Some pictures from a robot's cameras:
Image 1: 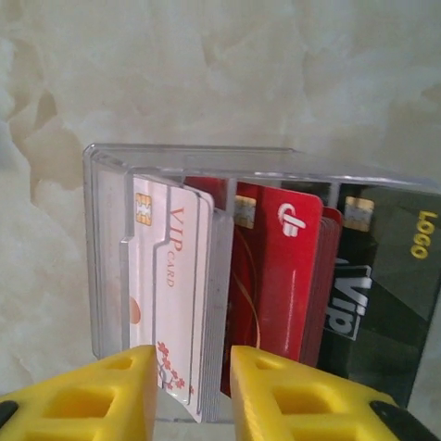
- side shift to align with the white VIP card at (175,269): Left by 0.7 cm.
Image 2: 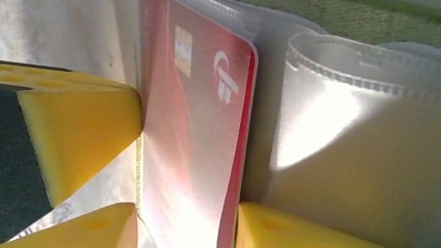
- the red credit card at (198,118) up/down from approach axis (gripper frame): Up by 1.8 cm.
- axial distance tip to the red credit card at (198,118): 1.7 cm.
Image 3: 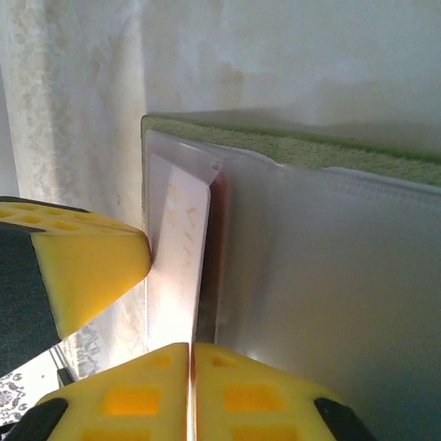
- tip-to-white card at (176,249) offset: Left by 0.5 cm; up by 1.4 cm; forward by 3.3 cm.
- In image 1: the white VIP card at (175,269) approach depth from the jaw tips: 4.1 cm.
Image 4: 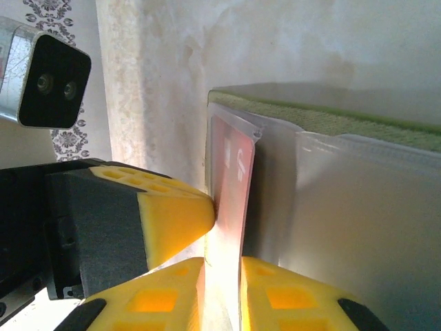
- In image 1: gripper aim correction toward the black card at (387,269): Right by 6.5 cm; up by 0.6 cm.
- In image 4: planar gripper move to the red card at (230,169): Right by 0.4 cm; up by 2.2 cm.
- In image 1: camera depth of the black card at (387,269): 12.2 cm.
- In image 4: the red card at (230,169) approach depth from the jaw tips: 3.5 cm.
